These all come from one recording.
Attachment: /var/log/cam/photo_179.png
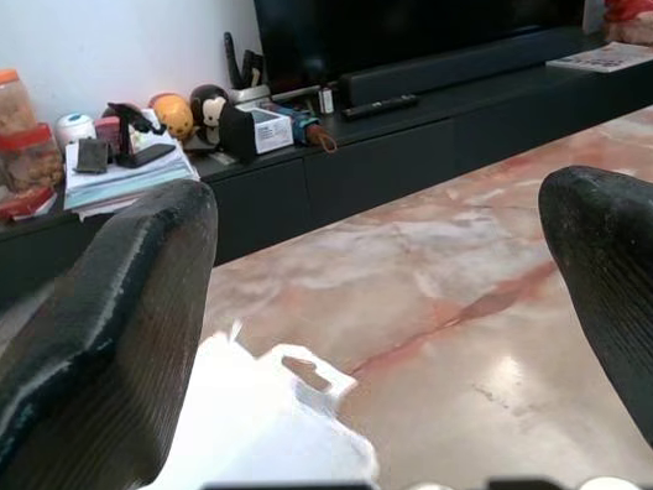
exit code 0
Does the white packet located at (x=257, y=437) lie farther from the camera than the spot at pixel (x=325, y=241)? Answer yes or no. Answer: No.
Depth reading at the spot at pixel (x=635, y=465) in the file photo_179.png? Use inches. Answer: 7.2
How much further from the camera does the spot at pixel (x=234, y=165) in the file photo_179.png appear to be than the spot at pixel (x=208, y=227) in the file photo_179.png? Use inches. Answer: 35.6
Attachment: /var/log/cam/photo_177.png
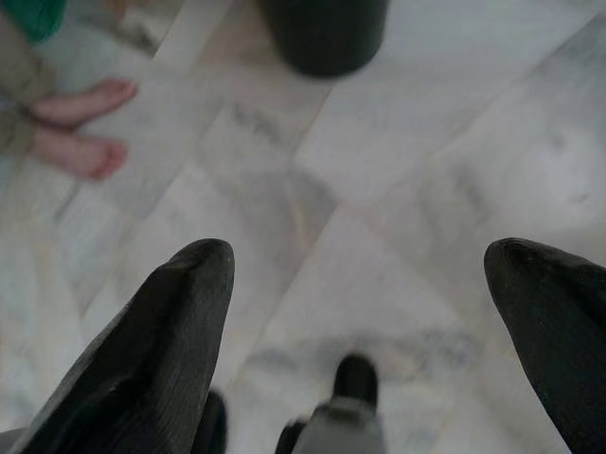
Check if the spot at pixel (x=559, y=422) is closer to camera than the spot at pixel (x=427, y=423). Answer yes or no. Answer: Yes.
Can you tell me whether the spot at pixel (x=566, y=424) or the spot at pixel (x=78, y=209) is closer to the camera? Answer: spot at pixel (x=566, y=424)
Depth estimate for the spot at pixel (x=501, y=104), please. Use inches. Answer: 28.7
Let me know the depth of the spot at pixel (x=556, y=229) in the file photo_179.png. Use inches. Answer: 3.7
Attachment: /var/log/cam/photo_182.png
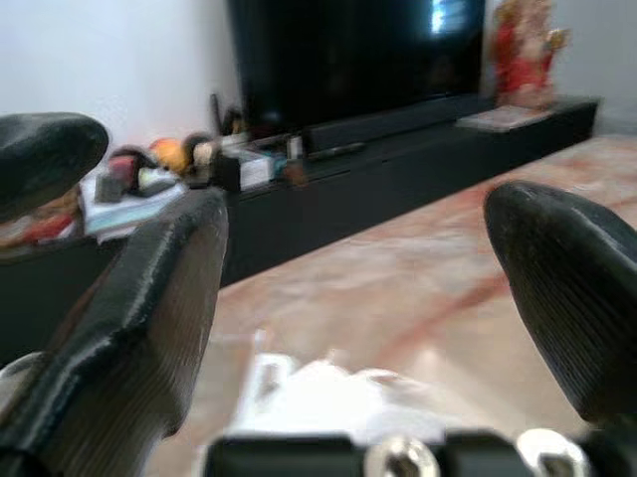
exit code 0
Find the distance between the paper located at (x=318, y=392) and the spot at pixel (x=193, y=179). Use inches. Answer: 39.9
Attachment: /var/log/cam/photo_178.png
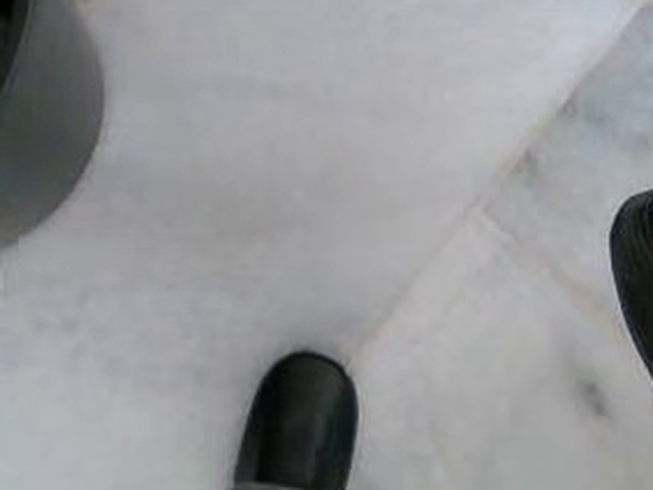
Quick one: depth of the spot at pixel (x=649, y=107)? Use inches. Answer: 26.5
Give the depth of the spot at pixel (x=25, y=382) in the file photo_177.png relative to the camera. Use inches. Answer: 29.5
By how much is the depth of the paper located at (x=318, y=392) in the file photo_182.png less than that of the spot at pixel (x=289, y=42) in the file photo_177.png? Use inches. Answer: 19.5
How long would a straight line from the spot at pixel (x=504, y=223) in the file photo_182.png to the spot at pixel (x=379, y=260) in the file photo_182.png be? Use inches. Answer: 11.0
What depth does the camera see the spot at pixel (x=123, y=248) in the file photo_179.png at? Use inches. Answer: 2.6
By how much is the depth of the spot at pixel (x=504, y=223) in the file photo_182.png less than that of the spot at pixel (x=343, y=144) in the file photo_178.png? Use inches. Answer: 22.3
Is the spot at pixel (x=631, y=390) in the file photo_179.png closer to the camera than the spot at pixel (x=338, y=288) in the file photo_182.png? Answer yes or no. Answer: Yes.
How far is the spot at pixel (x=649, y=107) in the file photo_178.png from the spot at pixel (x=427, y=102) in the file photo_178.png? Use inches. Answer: 5.8
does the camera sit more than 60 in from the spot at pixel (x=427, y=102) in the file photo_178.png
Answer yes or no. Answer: No.
